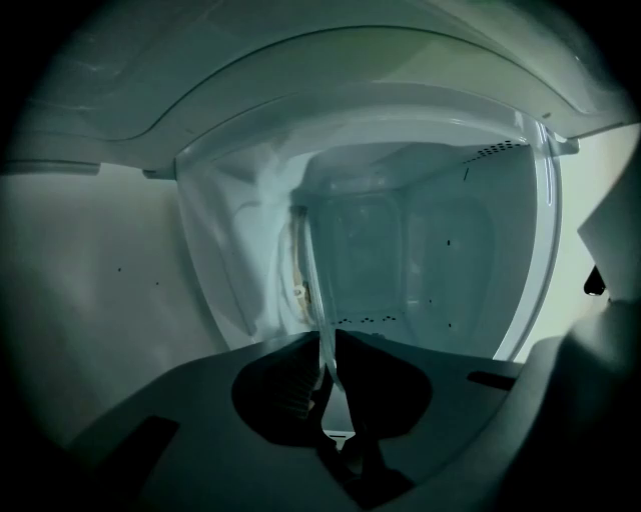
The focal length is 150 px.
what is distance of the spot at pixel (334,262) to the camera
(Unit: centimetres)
I'd estimate 24.6cm.

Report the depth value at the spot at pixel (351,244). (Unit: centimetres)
Roughly 24.6cm.

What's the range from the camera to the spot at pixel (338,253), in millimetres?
The depth is 245mm.

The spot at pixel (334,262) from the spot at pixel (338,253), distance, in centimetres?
My estimate is 1.6cm.

